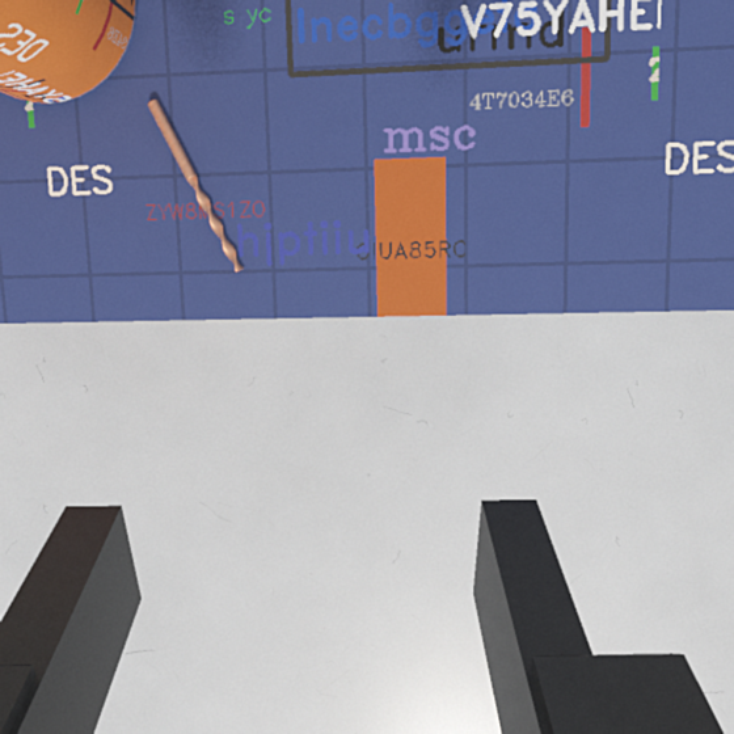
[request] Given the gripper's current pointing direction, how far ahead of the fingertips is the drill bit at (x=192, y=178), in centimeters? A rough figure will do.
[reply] 15 cm
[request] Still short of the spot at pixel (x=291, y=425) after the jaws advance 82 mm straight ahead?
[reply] Yes
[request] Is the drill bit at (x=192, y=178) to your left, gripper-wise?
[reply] Yes
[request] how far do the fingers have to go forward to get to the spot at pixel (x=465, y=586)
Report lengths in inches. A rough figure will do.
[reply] 4 in
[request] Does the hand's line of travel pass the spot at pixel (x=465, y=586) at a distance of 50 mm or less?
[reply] No
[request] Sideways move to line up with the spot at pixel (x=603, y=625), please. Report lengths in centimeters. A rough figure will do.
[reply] Right 10 cm
